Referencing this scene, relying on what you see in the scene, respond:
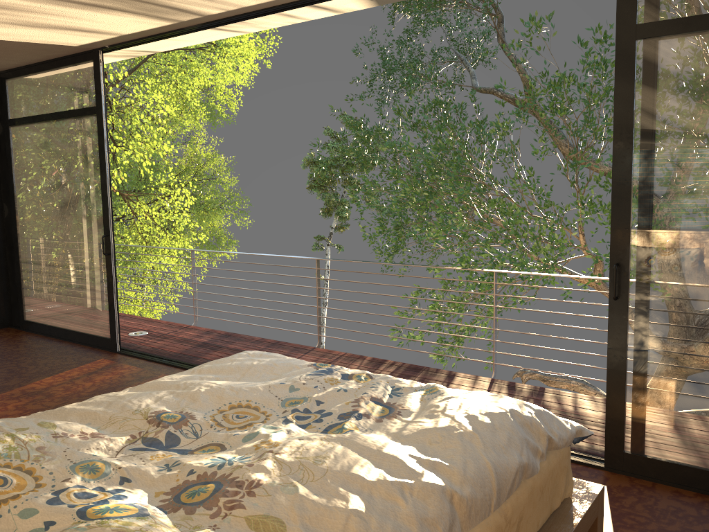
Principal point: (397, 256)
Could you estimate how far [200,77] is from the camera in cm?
1154

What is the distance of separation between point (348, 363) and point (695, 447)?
266 centimetres

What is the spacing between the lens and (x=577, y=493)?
7.10 ft

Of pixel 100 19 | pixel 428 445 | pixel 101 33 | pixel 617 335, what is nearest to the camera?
pixel 428 445

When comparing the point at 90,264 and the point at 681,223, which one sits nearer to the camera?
the point at 681,223

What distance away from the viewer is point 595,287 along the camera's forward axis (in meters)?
9.90

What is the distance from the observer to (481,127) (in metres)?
9.64

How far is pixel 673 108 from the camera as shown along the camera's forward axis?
2618mm

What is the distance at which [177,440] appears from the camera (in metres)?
1.91

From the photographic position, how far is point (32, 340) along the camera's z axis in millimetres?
5636

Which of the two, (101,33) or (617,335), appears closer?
(617,335)

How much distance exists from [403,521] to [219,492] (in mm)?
446

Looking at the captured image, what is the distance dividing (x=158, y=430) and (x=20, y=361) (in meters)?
3.80

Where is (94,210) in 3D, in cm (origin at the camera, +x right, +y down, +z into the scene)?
(-255, -39, 516)

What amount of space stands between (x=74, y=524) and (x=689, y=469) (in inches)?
97.1

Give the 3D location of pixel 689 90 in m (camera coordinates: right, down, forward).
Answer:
(1.23, -0.70, 2.57)

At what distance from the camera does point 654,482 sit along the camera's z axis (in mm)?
2798

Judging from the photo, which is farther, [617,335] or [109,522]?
[617,335]

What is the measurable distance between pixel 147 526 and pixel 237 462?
38 cm

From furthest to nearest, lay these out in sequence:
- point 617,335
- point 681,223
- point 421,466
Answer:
point 617,335 > point 681,223 > point 421,466

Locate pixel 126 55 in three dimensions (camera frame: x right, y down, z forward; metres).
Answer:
(-2.50, -1.86, 5.66)

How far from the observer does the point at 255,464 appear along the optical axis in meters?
1.59

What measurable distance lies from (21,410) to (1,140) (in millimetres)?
3383
